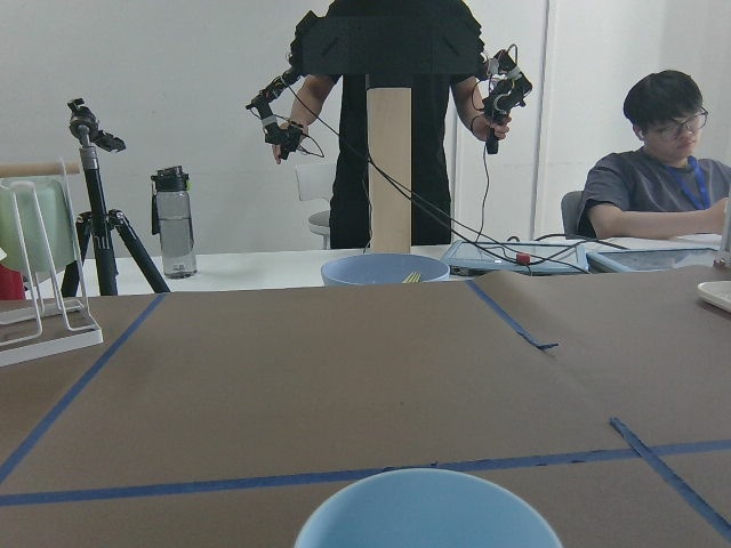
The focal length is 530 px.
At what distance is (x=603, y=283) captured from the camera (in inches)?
27.11

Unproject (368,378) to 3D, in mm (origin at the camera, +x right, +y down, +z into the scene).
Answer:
(2, 85, 445)

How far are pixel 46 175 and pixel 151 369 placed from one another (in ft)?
0.731

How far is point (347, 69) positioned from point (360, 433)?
3.272 feet

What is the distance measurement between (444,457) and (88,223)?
67.5 centimetres

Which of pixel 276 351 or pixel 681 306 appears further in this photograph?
pixel 681 306

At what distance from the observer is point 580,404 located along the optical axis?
39.8 cm

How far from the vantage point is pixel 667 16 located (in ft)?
8.214

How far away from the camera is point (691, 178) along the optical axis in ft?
5.135

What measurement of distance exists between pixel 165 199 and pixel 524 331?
2.673ft

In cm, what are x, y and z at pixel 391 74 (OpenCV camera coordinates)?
(5.6, -45.6, 119.7)

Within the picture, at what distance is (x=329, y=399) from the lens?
413mm

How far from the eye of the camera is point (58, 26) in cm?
217.5

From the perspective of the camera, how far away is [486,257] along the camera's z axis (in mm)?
1135

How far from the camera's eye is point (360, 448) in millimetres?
350

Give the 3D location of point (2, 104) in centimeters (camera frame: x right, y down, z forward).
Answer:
(-153.0, -72.8, 222.4)

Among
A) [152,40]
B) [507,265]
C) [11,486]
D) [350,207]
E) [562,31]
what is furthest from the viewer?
[562,31]

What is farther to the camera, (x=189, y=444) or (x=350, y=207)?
(x=350, y=207)

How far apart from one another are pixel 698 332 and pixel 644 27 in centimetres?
253.4

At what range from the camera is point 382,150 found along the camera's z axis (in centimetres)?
124.0

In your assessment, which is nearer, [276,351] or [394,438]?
[394,438]

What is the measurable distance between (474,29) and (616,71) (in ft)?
5.603

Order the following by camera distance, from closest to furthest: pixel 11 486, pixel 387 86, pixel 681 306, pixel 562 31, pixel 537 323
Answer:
pixel 11 486 < pixel 537 323 < pixel 681 306 < pixel 387 86 < pixel 562 31
